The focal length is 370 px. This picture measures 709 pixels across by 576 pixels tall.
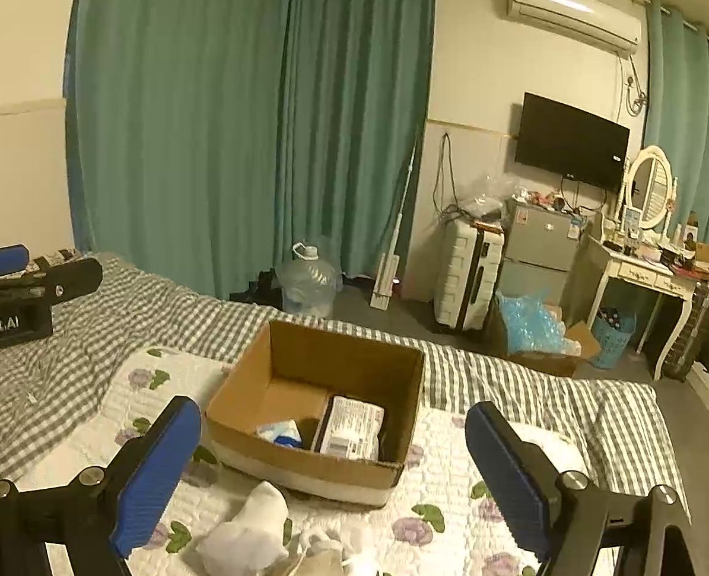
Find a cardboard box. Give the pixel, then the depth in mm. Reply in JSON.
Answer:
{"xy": [276, 366], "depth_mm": 538}

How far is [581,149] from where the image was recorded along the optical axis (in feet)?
5.799

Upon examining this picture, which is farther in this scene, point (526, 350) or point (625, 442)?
point (526, 350)

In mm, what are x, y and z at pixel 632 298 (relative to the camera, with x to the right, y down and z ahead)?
(1861, 51, 1926)

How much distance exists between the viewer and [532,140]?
1842 mm

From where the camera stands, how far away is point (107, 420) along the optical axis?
441mm

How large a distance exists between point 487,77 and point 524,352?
5.185ft

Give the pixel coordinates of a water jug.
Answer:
(308, 280)

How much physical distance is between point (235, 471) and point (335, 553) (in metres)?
0.185

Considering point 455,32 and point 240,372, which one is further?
point 455,32

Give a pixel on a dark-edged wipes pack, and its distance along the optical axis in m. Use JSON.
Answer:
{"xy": [350, 426], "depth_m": 0.412}

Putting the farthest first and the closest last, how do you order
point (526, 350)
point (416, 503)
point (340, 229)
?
point (340, 229) > point (526, 350) > point (416, 503)

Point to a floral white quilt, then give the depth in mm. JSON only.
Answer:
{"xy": [454, 556], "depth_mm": 321}

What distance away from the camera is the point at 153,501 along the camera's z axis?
0.244 ft

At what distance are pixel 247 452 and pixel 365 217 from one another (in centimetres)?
213.2

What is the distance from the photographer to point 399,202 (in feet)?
7.462

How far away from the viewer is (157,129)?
1.187 m

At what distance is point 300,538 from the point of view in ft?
1.070

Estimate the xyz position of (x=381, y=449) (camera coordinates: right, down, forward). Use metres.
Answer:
(0.034, 0.192, 0.407)

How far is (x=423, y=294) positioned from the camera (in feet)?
7.945

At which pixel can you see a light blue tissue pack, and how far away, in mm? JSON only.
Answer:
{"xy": [280, 431], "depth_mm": 437}

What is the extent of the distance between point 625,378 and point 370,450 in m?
2.158
